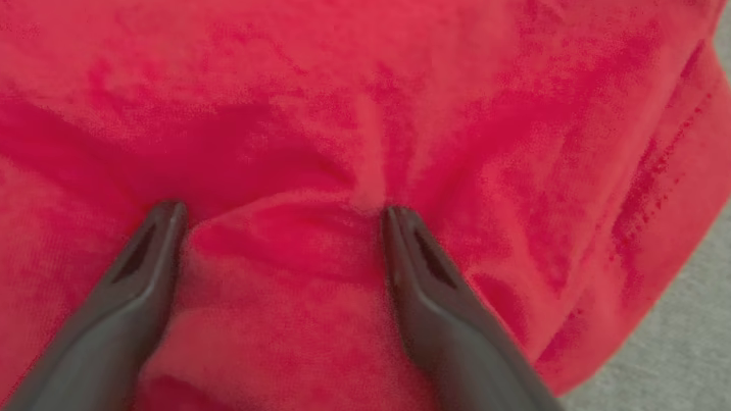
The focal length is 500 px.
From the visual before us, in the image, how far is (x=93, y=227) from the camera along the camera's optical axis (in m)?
0.101

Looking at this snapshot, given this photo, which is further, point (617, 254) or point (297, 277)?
point (617, 254)

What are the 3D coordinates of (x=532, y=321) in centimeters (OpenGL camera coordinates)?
(3.3, -2.3, -10.8)

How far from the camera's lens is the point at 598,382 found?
125mm

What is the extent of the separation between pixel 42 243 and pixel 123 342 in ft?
0.141

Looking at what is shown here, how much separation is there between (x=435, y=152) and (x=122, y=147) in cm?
6.9

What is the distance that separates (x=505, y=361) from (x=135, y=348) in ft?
0.182

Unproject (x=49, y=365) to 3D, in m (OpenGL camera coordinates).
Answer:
(-0.043, -0.022, -0.062)

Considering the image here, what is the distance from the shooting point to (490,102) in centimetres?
12.0

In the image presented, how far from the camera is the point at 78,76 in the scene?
0.099 metres

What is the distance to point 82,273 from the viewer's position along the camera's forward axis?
9.7cm

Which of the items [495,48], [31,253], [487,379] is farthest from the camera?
[495,48]

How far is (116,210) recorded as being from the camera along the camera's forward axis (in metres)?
0.104

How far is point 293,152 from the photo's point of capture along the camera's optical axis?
4.15 inches

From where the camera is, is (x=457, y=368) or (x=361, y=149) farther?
(x=361, y=149)

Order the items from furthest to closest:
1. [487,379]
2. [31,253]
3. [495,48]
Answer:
[495,48], [31,253], [487,379]

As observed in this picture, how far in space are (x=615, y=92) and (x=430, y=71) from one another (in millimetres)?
43

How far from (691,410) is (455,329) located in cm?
8.4

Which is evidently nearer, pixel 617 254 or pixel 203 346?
pixel 203 346

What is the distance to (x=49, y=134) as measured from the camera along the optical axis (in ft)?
0.320

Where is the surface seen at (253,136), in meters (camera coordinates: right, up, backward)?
(-0.024, 0.015, -0.104)

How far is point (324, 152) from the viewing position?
105 millimetres

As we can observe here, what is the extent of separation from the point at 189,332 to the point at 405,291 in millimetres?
39
